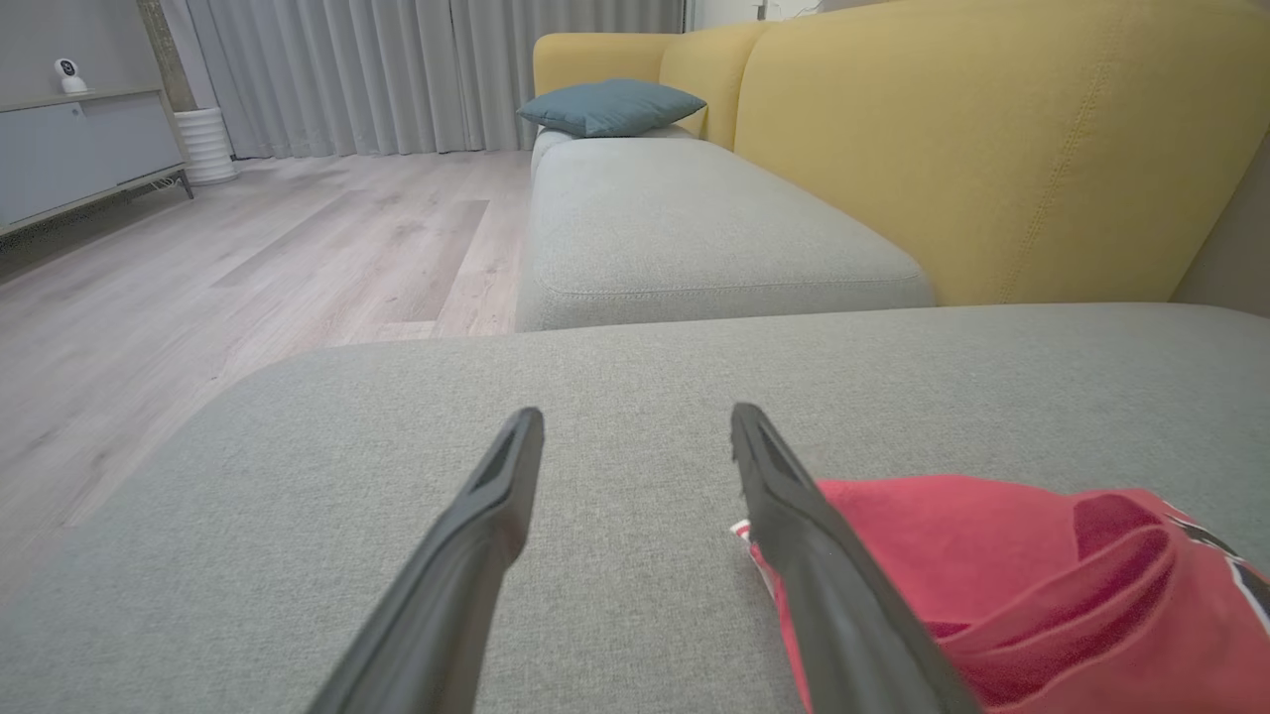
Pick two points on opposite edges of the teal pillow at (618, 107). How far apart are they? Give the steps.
True span ≈ 64.8 cm
Endpoints: (518, 111), (704, 104)
Span in the image = √((704 - 518)² + (111 - 104)²) = 186 px
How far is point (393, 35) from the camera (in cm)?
292.5
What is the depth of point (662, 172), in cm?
99.2
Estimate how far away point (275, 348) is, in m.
1.10
